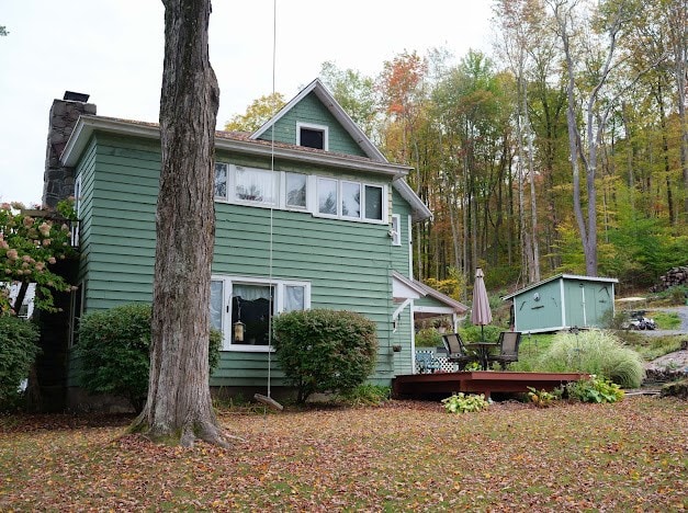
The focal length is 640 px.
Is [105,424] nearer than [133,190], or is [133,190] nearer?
[105,424]

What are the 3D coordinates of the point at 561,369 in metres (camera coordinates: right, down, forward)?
(4.54, 2.38, 13.30)

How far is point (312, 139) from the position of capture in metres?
15.0

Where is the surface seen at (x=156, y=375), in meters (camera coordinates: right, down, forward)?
(-1.99, 1.26, 6.75)

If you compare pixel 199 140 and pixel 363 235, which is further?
pixel 363 235

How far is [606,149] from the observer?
3650cm

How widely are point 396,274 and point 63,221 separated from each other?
23.7 feet

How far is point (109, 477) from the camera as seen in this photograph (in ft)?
18.1

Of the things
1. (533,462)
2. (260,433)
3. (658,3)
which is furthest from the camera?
(658,3)

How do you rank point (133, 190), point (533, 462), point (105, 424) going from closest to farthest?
point (533, 462), point (105, 424), point (133, 190)

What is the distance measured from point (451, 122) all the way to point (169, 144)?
27.6 metres

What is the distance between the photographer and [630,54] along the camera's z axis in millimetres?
28484

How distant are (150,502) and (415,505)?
7.02 ft

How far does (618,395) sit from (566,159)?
84.6 feet

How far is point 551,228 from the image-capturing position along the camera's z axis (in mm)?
35594

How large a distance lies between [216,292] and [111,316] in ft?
8.03

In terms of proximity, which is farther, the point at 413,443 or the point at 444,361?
the point at 444,361

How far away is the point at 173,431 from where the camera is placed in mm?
6516

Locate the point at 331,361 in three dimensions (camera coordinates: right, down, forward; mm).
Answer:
(-212, 1841, 11172)

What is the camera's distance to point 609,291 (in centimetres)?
2364

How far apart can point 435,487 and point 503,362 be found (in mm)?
7633

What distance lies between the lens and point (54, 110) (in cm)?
1510

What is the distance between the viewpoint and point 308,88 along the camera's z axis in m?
14.6
